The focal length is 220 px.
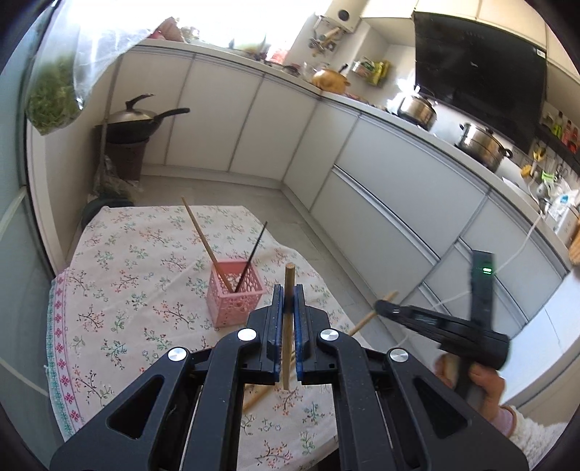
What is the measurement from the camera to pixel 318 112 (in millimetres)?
1228

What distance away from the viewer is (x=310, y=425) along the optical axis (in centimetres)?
26.3

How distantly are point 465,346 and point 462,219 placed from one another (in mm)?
672

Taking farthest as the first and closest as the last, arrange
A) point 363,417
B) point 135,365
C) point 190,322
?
point 190,322
point 135,365
point 363,417

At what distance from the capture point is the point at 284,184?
154.7cm

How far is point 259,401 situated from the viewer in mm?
277

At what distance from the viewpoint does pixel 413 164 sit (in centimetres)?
76.3

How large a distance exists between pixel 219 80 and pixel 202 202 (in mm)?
664

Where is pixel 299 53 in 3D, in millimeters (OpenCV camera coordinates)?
(77, -1497, 1361)

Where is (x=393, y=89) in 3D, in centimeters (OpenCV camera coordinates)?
(79.7, -114.4, 131.6)

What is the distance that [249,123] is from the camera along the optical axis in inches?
45.29

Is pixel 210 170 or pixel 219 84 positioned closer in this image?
pixel 219 84

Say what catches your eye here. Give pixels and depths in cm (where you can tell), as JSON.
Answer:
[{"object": "floral tablecloth", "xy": [120, 275], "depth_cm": 33.4}, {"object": "pink perforated basket", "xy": [235, 297], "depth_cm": 31.4}, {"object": "wok", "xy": [141, 120], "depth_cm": 63.6}, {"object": "bamboo chopstick", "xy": [289, 279]}]

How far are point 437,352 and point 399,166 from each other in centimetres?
76.7

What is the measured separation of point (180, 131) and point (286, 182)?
0.782 meters

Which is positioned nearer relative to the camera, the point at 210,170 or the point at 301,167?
the point at 210,170

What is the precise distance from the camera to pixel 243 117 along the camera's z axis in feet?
3.641

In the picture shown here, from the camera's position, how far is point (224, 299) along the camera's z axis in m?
0.313
